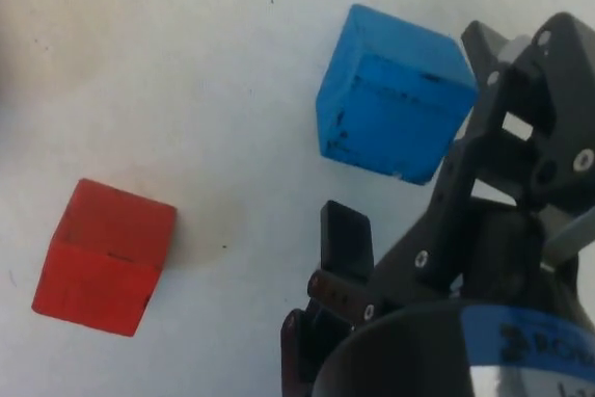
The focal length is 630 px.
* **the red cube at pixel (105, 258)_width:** 4.9 centimeters.
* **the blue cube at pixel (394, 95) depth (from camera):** 24.3 centimeters.
